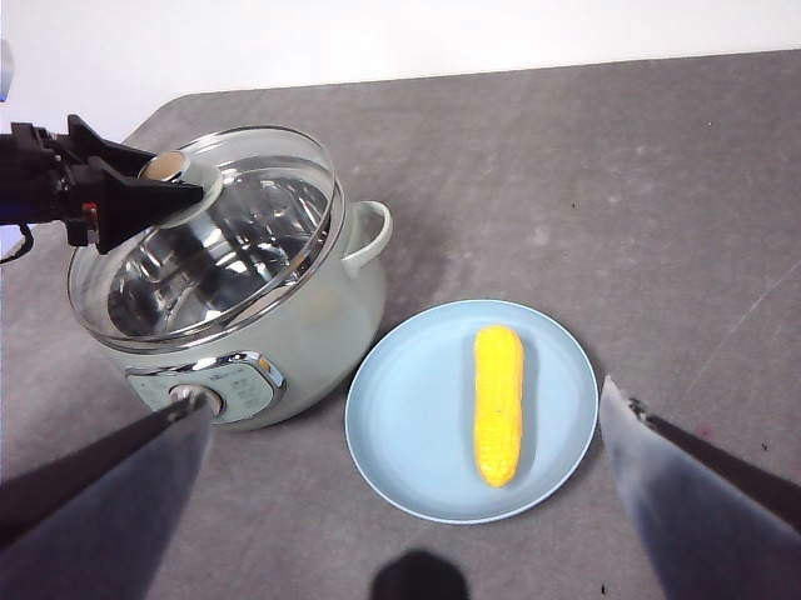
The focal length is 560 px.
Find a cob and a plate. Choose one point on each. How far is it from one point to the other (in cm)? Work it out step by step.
Cob: pixel (499, 403), depth ≈ 41.5 cm
Plate: pixel (413, 426), depth ≈ 45.6 cm
Gap across the image ≈ 6.9 cm
Depth gap = 45.6 − 41.5 = 4.1 cm
Straight-line distance = √(gap across the image² + depth gap²) = √(6.9² + 4.1²) = 8.0 cm
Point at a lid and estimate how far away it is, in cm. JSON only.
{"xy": [252, 239], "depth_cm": 55.9}
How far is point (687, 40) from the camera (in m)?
0.70
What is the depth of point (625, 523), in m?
0.37
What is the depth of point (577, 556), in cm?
36.8
